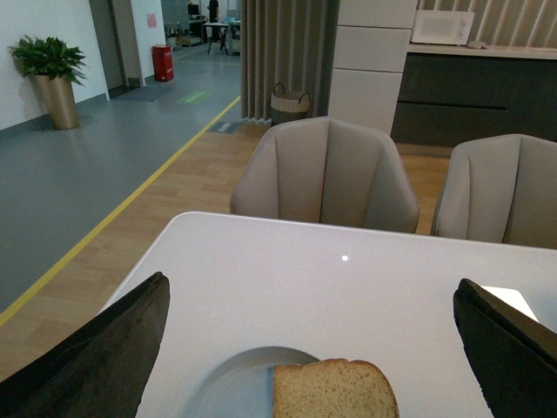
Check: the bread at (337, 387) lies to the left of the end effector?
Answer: No
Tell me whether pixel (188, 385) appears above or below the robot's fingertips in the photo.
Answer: Below
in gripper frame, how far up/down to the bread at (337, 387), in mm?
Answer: 296 millimetres down
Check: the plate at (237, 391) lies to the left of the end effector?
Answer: Yes
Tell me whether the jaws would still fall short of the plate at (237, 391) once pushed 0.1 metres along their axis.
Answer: Yes
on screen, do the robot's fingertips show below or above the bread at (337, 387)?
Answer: Above
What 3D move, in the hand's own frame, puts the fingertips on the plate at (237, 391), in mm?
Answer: 60 millimetres left, 341 millimetres down and 187 millimetres forward
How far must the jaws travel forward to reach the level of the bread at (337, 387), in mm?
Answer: 162 millimetres
